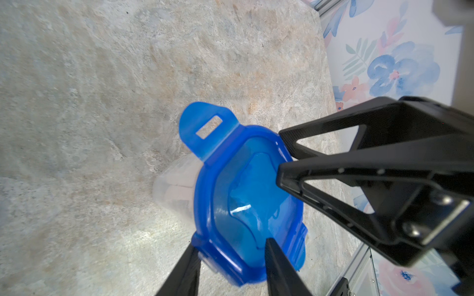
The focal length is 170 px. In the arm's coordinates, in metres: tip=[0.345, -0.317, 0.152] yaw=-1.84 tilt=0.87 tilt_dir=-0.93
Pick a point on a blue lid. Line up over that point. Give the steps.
Blue lid: at (246, 194)
Where the gripper would land: (233, 244)
Error right in the image ≈ 0.007 m
Error up in the image ≈ 0.026 m
Image right, in the arm's axes = (cos(yaw), sin(yaw)) = (cos(-1.84), sin(-1.84)) = (-0.266, -0.964)
Image up, in the arm's axes = (-sin(yaw), cos(yaw)) = (0.964, -0.266)
Move = error right × image right + error up × image up = 0.007 × (-0.266, -0.964) + 0.026 × (0.964, -0.266) = (0.023, -0.014) m
New position = tip + move = (0.345, -0.317) + (0.023, -0.014) = (0.368, -0.331) m
Length of the move = √(0.023² + (-0.014)²) = 0.027 m
Lined up before the move (within 0.02 m)? 0.027 ≥ 0.02, so no
